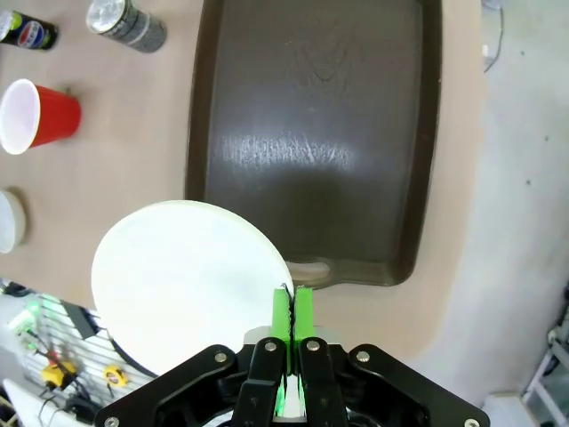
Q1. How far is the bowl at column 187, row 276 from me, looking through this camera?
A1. 17.8 cm.

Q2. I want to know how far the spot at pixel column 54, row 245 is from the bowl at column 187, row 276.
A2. 43.2 cm.

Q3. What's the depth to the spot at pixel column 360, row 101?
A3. 35.4 cm.

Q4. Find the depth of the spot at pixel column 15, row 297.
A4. 63.0 cm.

